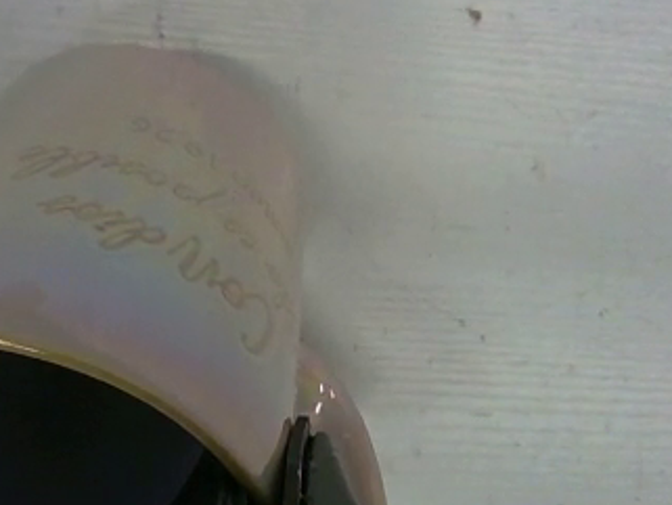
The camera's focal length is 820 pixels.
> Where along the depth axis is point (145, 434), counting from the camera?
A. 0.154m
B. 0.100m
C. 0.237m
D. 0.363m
A. 0.154m
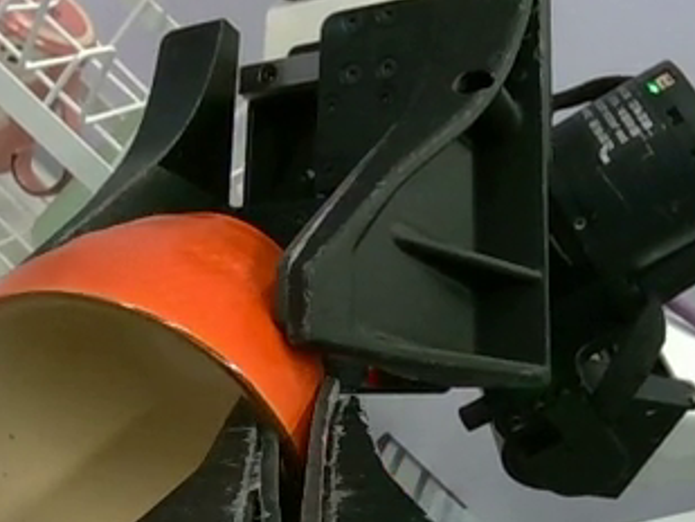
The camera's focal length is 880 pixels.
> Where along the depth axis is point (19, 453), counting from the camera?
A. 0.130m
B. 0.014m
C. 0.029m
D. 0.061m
A. 0.130m
